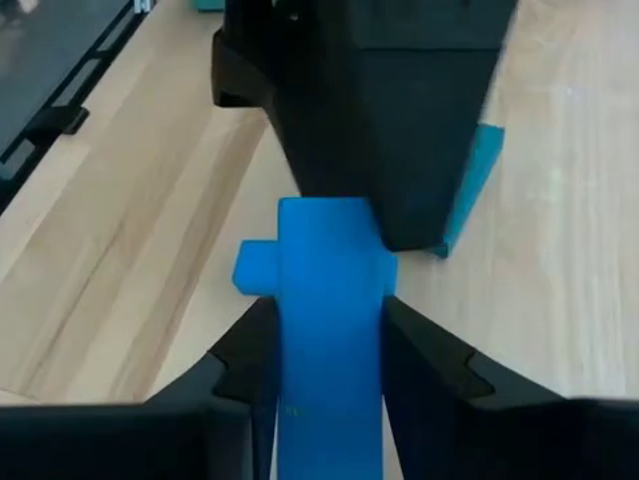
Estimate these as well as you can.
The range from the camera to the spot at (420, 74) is 7.6cm.
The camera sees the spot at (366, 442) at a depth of 9.9cm.
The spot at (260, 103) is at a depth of 13.4cm.
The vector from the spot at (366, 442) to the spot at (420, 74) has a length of 7.8cm.
